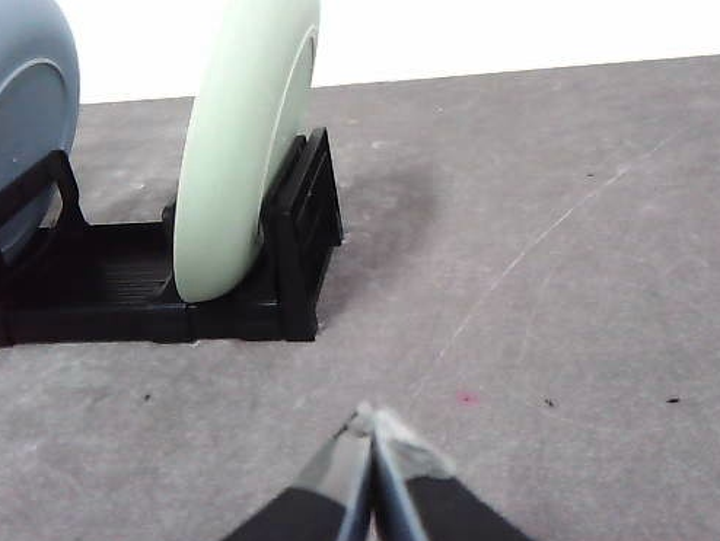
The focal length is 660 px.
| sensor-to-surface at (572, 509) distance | 9.6 in. |
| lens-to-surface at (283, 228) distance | 12.7 in. |
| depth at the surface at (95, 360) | 14.3 in. |
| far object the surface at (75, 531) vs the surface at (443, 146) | The surface at (443, 146). |
